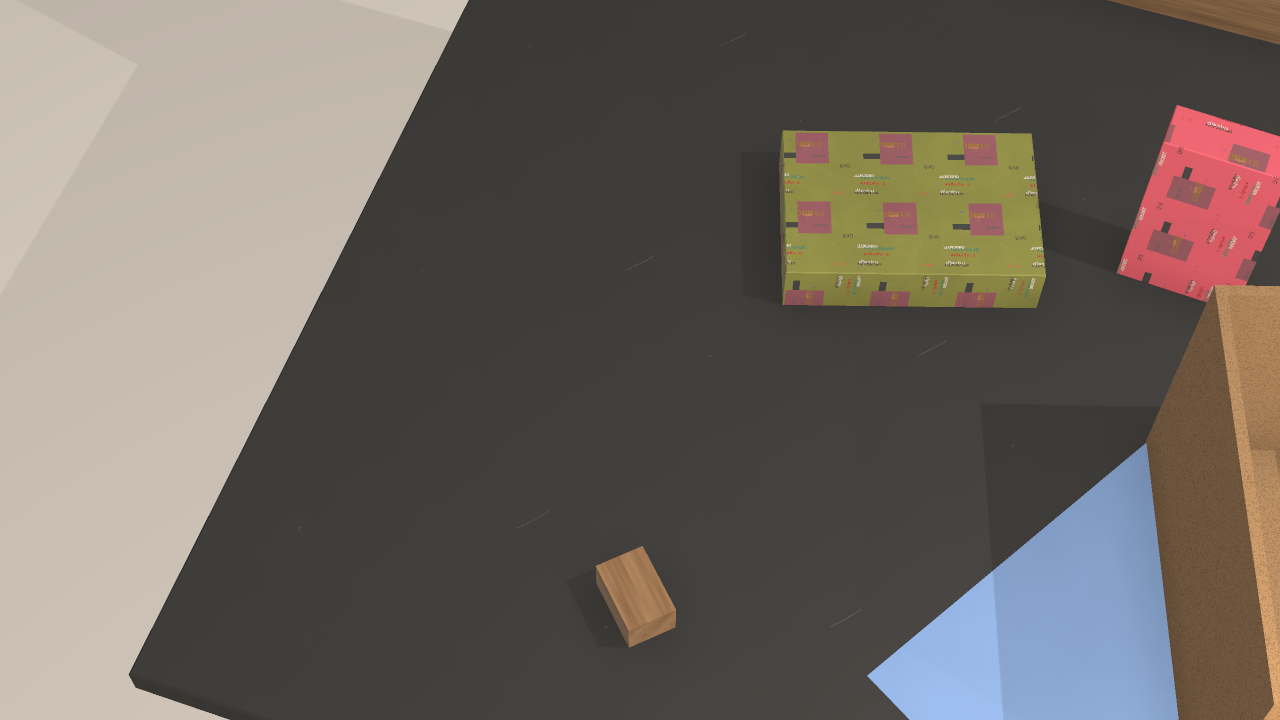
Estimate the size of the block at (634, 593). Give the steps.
Physical span ≈ 6.3 cm
Edge pixels: (616, 557), (655, 635)
Span in the image = √((655 - 616)² + (635 - 557)²) = 87 px
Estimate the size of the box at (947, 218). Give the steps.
Physical span ≈ 20.4 cm
Edge pixels: (780, 217), (1039, 220)
Span in the image = √((1039 - 780)² + (220 - 217)²) = 259 px
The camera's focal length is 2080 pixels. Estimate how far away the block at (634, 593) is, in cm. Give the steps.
Depth = focal length · physical span / span in the image = 2080 · 6.3 / 87 = 150.6 cm
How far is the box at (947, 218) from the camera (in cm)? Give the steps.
Depth = focal length · physical span / span in the image = 2080 · 20.4 / 259 = 163.8 cm
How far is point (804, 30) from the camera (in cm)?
180.0
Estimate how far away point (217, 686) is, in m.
1.491
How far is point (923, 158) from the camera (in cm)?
167.0
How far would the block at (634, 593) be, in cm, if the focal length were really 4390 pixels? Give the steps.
Depth = focal length · physical span / span in the image = 4390 · 6.3 / 87 = 317.9 cm
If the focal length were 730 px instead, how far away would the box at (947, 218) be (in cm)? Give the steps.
Depth = focal length · physical span / span in the image = 730 · 20.4 / 259 = 57.5 cm
